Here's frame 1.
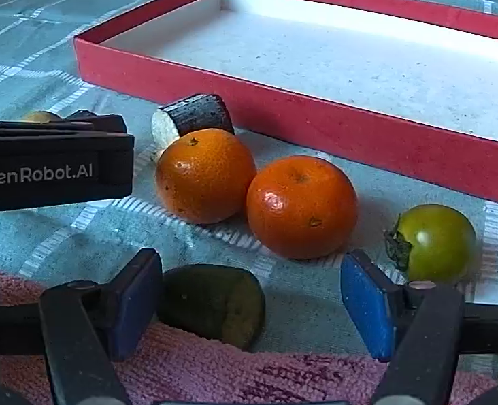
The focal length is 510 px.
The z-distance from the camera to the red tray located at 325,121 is 25 cm.
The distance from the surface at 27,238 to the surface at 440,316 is 19 cm.
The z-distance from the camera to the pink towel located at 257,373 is 14 cm.
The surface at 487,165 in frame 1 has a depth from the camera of 22 cm.
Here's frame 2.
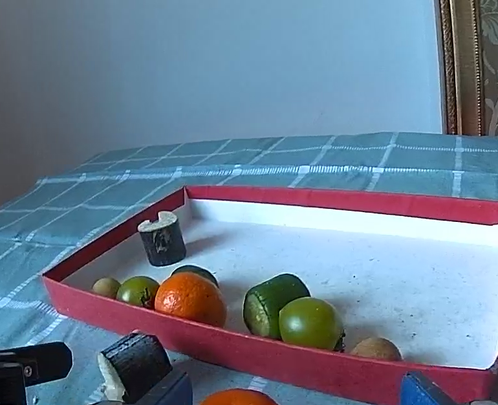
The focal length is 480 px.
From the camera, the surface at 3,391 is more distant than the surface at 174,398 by 6 cm.
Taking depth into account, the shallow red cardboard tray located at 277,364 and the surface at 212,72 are 82 cm apart.
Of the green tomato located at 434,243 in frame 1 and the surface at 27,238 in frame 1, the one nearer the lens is the green tomato located at 434,243 in frame 1.
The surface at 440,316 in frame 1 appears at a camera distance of 8 cm.
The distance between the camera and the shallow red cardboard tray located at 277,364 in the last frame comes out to 23 cm.
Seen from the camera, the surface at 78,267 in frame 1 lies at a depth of 21 cm.
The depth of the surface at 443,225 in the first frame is 18 cm.
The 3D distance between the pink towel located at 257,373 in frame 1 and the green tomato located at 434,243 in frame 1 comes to 8 cm.
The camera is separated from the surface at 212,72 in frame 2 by 97 cm.
